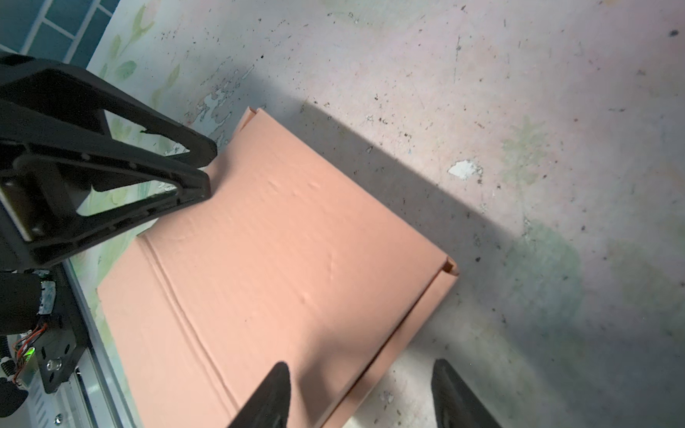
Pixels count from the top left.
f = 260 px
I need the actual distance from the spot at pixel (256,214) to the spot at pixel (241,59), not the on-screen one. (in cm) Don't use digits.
nineteen centimetres
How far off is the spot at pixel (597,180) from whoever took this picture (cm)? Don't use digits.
twelve centimetres
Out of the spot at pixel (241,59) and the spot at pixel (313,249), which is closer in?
the spot at pixel (313,249)
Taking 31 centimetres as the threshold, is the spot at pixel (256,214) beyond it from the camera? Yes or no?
no
